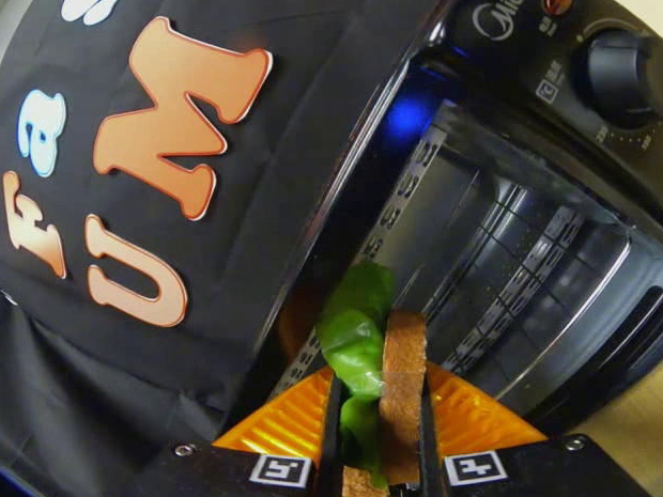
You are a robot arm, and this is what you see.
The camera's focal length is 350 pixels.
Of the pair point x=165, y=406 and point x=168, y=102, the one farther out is point x=165, y=406.
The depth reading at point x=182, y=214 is 0.598 m.
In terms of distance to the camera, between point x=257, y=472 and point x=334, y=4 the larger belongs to point x=334, y=4.
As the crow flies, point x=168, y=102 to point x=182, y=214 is 0.230 m.
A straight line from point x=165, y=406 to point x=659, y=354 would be 1.016 m long.
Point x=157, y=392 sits 0.801 m from the camera.
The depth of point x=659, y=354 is 0.107 m.
